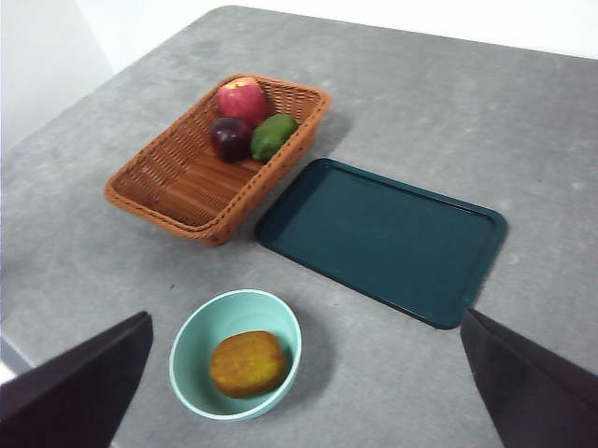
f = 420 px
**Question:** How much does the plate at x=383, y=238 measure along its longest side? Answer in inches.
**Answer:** 10.6 inches end to end.

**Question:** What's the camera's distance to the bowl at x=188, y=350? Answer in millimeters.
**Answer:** Maybe 404 millimeters.

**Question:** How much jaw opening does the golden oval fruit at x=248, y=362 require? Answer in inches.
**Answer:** Best guess: 2.7 inches.

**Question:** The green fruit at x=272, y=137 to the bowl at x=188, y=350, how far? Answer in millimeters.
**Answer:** My estimate is 289 millimeters.

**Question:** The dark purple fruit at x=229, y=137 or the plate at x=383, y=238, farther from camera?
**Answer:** Farther: the dark purple fruit

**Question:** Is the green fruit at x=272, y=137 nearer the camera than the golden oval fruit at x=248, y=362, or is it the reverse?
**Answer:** The golden oval fruit is in front.

